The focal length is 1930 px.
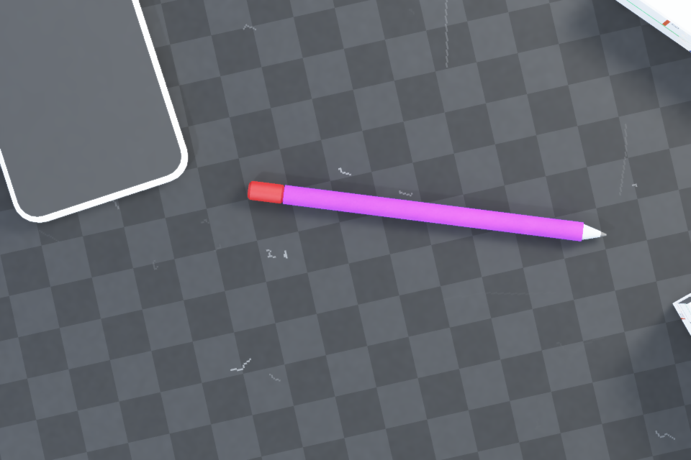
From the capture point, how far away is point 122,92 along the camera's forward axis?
2.574 ft

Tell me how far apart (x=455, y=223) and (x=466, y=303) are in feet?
0.11

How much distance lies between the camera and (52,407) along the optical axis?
78.9cm

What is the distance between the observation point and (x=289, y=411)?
789 millimetres

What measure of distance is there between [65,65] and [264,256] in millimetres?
112

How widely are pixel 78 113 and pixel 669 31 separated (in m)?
0.24

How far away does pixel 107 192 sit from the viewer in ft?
2.57

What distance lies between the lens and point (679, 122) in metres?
0.79

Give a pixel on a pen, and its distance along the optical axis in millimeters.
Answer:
[421, 211], 784 millimeters

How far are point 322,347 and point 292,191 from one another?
0.213 feet

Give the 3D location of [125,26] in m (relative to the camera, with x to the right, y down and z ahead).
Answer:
(-0.089, -0.083, 0.785)

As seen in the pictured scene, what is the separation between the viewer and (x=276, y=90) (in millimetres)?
793

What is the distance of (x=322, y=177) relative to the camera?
0.79 m

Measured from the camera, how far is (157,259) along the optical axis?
2.595ft

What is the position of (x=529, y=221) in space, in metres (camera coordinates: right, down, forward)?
(0.075, -0.003, 0.784)
